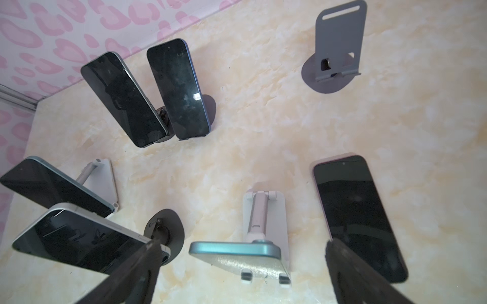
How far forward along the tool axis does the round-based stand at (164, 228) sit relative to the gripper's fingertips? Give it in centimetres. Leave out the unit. 15.1
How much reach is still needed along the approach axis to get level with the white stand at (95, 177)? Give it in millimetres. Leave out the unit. 258
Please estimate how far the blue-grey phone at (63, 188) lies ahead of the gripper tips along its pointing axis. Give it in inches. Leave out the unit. 6.8
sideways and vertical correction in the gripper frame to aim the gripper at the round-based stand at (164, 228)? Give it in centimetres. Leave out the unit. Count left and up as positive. (13.2, -15.9)
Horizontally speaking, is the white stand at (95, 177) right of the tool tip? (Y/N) N.
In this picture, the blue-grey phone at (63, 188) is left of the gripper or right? left
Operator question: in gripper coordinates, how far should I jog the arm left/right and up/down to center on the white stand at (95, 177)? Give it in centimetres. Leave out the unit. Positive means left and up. (32.4, -13.1)
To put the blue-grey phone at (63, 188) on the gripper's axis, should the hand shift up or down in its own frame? down
